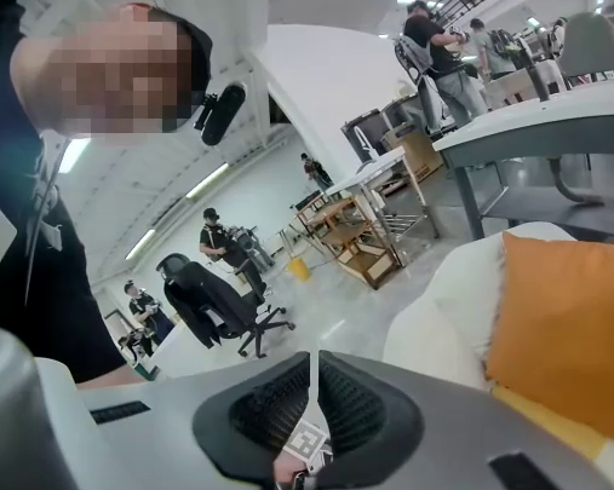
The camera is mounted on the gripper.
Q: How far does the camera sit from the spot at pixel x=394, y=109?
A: ~220.7cm
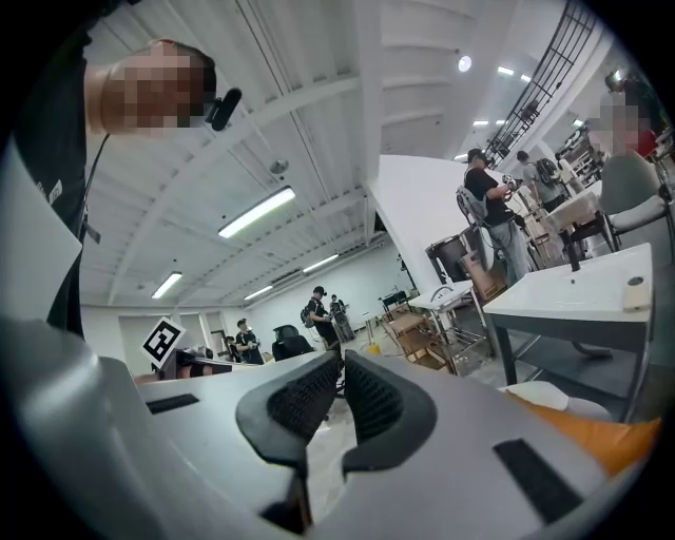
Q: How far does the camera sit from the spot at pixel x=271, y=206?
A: ~193.1cm
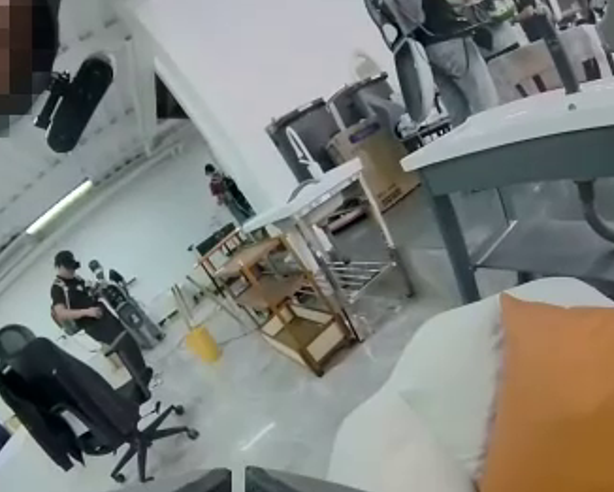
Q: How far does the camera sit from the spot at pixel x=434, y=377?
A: ~48.3cm
